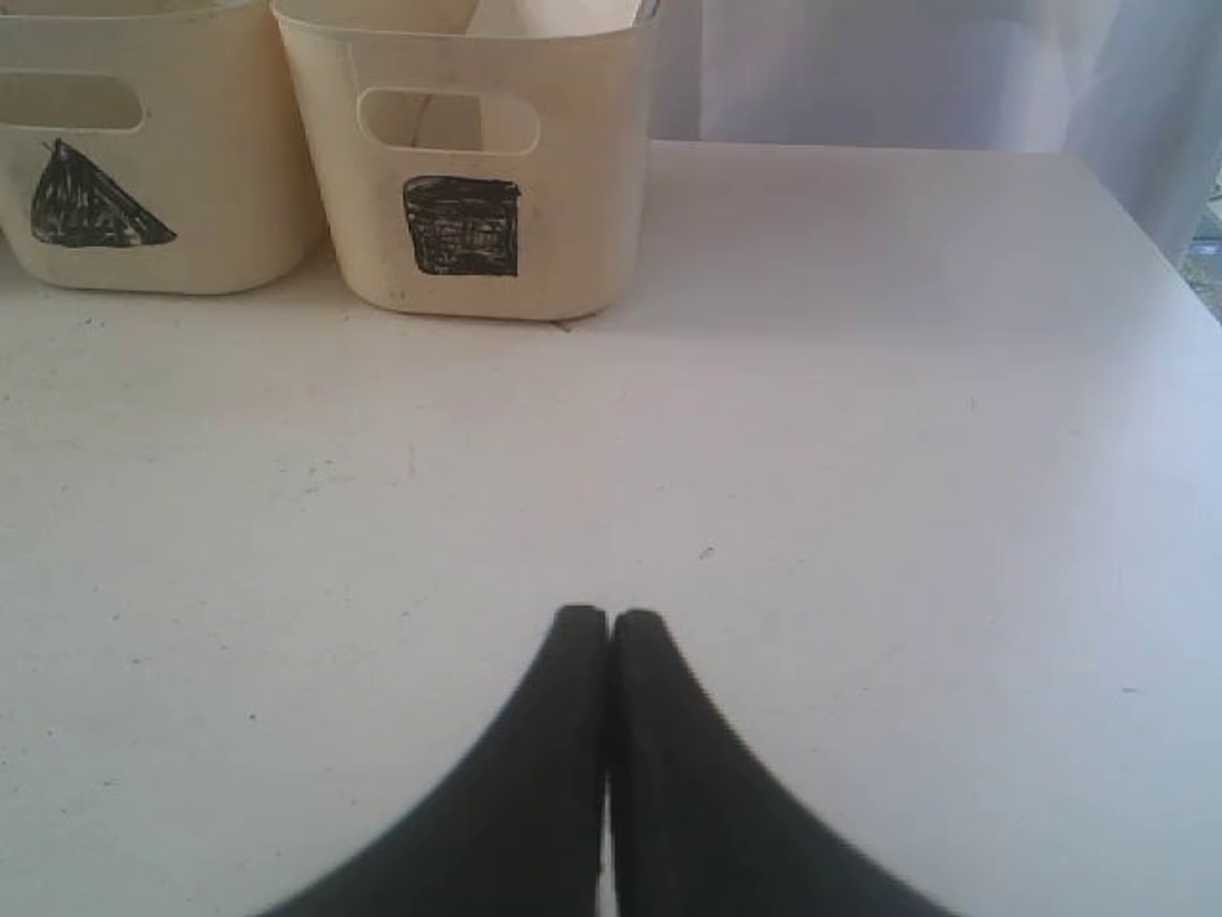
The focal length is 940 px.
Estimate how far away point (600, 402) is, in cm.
42.5
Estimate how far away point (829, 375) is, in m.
0.44
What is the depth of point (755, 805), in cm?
7.0
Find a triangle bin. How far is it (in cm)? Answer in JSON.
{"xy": [172, 190], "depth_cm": 46.1}
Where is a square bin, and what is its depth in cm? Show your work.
Position in the image: (478, 213)
Opposite edges: (314, 160), (646, 160)
Apparent span = 646 - 314 = 332 px
True span: about 15.8 cm
Distance = focal length * true span / apparent span = 940 * 15.8 / 332 = 44.7 cm
